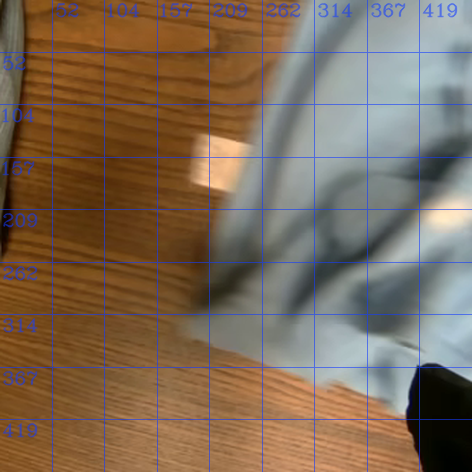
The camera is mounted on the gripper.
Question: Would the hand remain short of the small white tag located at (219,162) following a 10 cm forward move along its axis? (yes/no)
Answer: Yes

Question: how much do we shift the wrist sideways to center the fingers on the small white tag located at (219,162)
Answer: Right: 1.5 cm

